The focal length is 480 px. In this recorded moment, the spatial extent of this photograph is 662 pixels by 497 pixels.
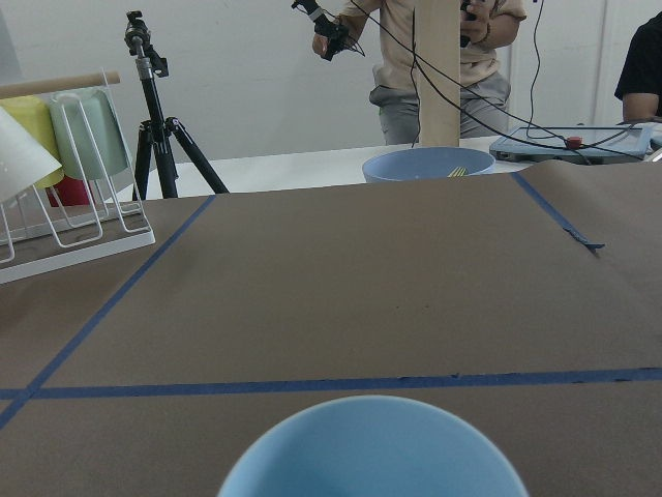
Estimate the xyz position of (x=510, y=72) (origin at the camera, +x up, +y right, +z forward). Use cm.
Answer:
(86.5, 86.8, 233.3)

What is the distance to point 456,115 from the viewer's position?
3.822 feet

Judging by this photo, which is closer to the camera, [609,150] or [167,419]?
[167,419]

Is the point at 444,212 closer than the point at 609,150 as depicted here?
Yes

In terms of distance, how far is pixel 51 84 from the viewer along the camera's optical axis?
0.475 meters

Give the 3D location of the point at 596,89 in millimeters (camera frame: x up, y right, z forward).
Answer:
(790, 1294, 2344)

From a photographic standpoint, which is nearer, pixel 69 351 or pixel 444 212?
pixel 69 351

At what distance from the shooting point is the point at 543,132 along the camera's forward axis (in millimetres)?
1120

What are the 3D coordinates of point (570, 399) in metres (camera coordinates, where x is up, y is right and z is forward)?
(-0.078, 0.126, 0.254)

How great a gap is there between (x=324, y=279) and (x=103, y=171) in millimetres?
276

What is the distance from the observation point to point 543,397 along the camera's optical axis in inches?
10.13

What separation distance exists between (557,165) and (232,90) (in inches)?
81.51

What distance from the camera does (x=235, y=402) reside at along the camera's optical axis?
0.912 ft

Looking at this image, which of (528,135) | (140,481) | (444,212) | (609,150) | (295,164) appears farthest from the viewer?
(295,164)

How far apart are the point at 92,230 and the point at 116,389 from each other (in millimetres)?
331

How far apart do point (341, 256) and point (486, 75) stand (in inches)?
48.94

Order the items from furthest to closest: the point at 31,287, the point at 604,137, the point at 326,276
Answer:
the point at 604,137 → the point at 31,287 → the point at 326,276

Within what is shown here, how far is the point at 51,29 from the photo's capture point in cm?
230.3

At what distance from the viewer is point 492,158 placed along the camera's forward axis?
71.8 cm

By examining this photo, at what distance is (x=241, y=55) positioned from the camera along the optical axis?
91.55 inches

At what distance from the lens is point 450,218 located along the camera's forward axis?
500 millimetres

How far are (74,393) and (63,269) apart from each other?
0.221 m

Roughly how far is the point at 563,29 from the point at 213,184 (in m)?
2.087
